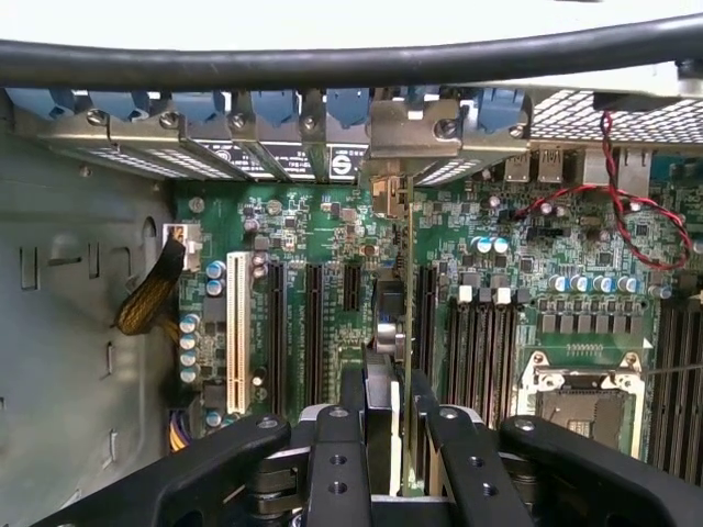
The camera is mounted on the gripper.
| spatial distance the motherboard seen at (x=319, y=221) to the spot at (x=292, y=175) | 35 millimeters |
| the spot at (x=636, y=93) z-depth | 88 millimeters |
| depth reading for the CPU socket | 250 millimeters |
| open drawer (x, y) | not in the image |
